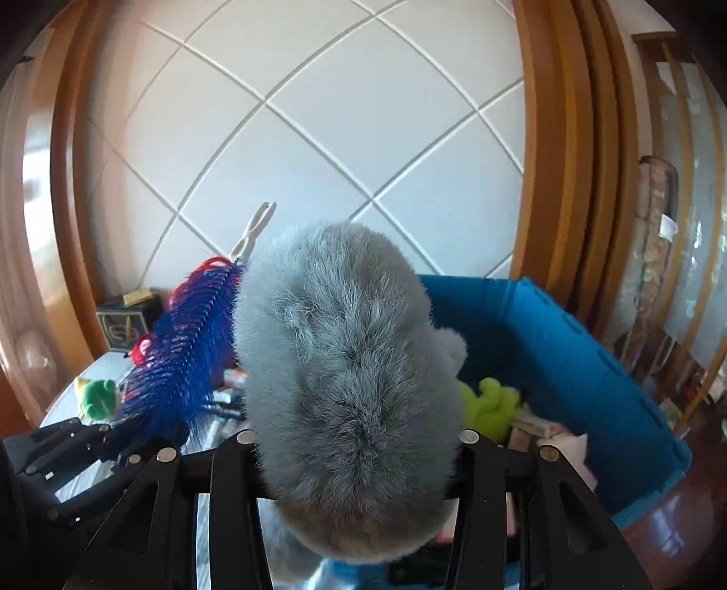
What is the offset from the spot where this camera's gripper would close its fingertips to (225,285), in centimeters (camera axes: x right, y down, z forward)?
(-8.1, -5.1, 2.6)

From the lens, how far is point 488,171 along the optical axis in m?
0.67

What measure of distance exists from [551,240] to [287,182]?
759mm

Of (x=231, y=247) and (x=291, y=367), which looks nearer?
(x=291, y=367)

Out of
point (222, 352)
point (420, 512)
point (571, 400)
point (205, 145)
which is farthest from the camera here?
point (205, 145)

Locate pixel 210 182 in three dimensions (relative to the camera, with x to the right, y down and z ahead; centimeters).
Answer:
(-42.0, -36.4, 66.0)

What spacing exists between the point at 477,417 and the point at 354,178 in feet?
2.05

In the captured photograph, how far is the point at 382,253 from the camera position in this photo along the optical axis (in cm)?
7.3

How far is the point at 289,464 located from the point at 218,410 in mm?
589

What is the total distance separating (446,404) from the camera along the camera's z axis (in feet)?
0.23

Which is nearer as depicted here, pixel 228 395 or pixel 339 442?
pixel 339 442

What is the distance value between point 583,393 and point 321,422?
1.577 feet

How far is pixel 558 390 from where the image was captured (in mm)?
404

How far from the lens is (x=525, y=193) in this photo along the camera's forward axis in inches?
24.47

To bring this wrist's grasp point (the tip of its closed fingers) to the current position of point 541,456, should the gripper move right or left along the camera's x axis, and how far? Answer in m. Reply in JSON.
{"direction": "right", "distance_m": 0.052}

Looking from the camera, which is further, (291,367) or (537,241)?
(537,241)

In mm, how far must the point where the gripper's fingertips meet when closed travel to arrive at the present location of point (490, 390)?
348

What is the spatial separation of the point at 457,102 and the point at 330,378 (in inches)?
32.71

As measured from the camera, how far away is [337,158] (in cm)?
65.6

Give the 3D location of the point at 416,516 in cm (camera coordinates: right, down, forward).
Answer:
(1.6, 5.5, 5.9)

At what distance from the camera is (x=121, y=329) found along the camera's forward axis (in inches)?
27.08

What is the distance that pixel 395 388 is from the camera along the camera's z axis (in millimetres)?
63

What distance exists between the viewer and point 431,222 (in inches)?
29.22

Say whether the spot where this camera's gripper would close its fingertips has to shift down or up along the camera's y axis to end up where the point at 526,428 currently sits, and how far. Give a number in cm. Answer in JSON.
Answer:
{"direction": "down", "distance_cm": 13.6}

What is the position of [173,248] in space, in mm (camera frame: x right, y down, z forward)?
(-586, -196, 738)

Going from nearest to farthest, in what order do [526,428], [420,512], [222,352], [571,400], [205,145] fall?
1. [420,512]
2. [222,352]
3. [526,428]
4. [571,400]
5. [205,145]

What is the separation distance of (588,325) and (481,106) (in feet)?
2.69
